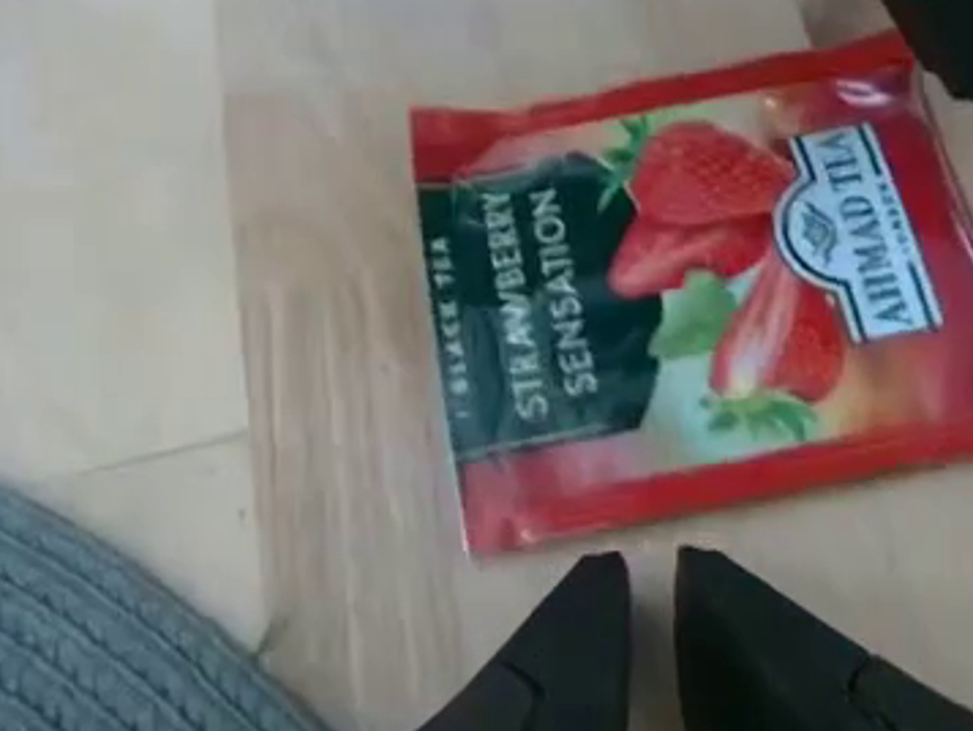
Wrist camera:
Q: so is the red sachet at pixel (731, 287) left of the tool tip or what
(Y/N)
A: N
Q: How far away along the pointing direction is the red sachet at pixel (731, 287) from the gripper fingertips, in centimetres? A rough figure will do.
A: 2
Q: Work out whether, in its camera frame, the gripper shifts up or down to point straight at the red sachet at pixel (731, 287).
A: up
